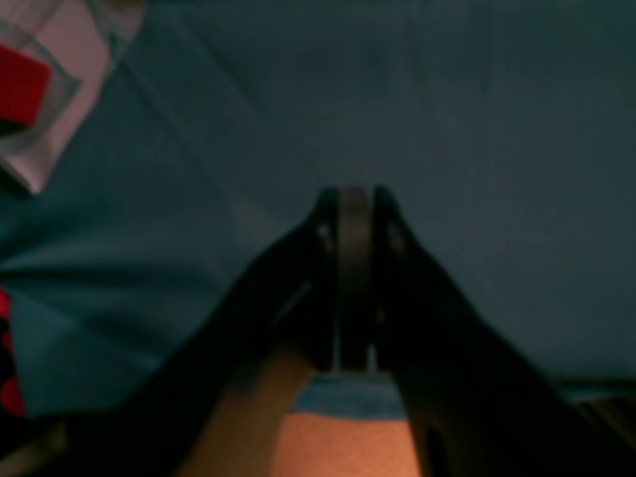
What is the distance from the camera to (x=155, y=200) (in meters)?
0.21

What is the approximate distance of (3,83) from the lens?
0.641 ft

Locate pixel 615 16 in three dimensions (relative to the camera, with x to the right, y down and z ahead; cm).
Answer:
(11.4, -8.5, 15.6)

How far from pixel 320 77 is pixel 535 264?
119 mm

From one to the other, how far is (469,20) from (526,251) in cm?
9.6

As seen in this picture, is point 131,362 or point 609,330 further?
point 131,362

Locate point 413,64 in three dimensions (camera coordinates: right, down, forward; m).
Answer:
(0.039, -0.071, 0.175)

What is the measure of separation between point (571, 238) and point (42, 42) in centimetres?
24.9

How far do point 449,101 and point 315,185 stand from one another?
0.07m

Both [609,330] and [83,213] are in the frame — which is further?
[83,213]

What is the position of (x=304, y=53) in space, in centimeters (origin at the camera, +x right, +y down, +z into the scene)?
(-0.5, -7.8, 18.5)

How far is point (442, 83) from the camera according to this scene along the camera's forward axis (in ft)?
0.57

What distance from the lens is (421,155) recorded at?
0.18m

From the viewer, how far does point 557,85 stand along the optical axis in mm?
162

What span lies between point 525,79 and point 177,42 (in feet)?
0.49

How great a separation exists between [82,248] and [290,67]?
0.13 meters

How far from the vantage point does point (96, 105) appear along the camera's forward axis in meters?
0.21

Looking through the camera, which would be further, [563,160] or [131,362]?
[131,362]

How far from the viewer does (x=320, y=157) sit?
18.7cm

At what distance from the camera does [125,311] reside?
21.4 cm

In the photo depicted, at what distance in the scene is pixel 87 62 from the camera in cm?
20.7
